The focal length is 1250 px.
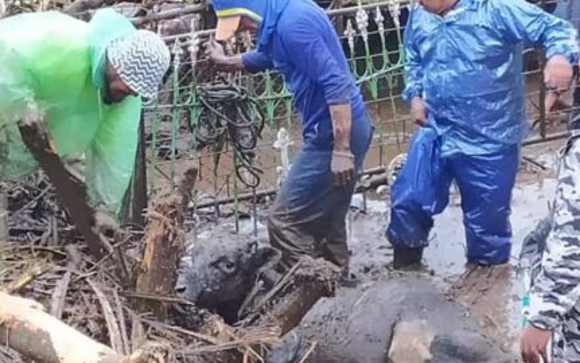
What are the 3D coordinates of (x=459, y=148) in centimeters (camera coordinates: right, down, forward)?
(88, -17, 651)

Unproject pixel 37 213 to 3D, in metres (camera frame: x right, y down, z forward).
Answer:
(-1.22, 0.15, 6.02)

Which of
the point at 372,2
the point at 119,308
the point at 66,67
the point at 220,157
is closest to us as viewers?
the point at 119,308

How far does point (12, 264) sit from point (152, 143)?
2556 mm

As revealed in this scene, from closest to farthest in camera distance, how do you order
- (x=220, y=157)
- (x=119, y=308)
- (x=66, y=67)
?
(x=119, y=308) < (x=66, y=67) < (x=220, y=157)

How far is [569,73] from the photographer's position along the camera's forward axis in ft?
18.8

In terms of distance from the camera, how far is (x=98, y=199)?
18.4ft

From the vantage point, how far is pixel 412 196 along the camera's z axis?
6.67 m

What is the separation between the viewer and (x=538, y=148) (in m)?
8.65

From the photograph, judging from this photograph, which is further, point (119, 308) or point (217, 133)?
point (217, 133)

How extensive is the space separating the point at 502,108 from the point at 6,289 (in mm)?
3134

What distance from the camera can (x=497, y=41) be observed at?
628 cm

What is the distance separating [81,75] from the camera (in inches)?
211

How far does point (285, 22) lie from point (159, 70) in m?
0.99

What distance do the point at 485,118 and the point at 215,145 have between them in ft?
5.89

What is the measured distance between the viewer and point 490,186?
6.53 meters

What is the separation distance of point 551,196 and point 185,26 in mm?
2499

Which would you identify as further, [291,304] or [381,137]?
[381,137]

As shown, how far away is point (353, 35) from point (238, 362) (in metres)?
3.33

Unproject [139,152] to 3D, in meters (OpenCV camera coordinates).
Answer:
(-0.79, -0.15, 6.58)

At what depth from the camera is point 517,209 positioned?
7.63m

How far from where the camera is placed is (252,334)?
16.7ft

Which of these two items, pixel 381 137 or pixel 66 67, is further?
pixel 381 137
